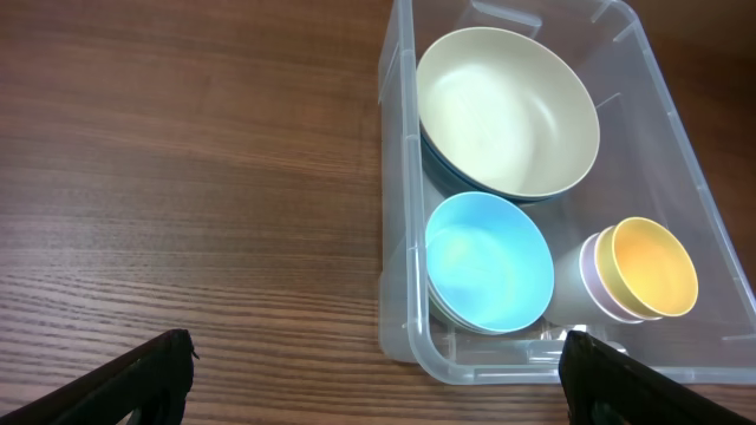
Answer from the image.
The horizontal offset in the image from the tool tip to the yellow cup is 21.2 cm to the right.
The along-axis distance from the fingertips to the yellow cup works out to 17.9 cm.
